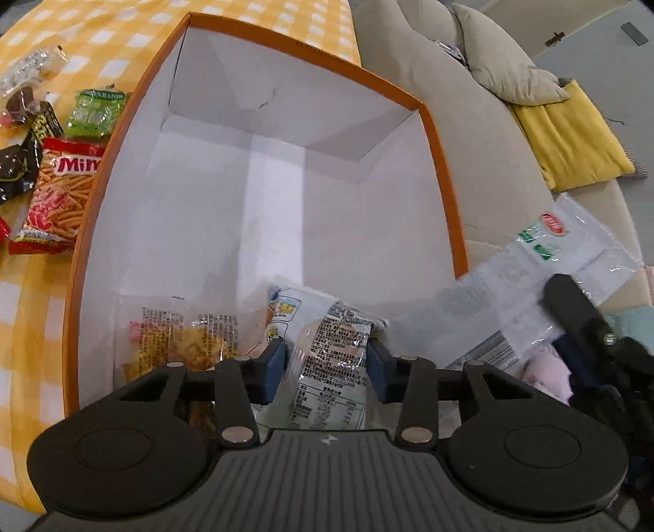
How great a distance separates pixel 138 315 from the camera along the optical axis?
0.569ft

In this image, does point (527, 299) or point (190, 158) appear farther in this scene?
point (190, 158)

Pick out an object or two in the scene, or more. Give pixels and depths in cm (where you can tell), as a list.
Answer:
- red Mimi packet (57, 192)
- yellow checked tablecloth (37, 295)
- yellow cushion (572, 139): 67.7 cm
- white printed snack packet (335, 348)
- green packet (96, 113): 16.2 cm
- orange-rimmed white box (286, 41): 16.8 cm

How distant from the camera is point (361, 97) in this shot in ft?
0.735

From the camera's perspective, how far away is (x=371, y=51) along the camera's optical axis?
0.686m

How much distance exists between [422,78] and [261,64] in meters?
0.546

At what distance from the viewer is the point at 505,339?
4.28 inches

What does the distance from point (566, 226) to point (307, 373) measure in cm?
14.2

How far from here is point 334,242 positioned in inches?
10.76

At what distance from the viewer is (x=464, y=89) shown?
0.623 metres

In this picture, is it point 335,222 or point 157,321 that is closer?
point 157,321

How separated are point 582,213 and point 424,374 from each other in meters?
0.121

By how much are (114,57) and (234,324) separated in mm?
309

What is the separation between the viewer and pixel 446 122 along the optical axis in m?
0.521

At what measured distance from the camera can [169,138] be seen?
213 millimetres

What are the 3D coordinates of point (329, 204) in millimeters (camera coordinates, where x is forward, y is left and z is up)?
(281, -1, 65)

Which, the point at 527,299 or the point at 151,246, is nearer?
the point at 527,299

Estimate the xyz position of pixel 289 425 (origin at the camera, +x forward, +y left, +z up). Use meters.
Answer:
(0.124, 0.017, -0.068)
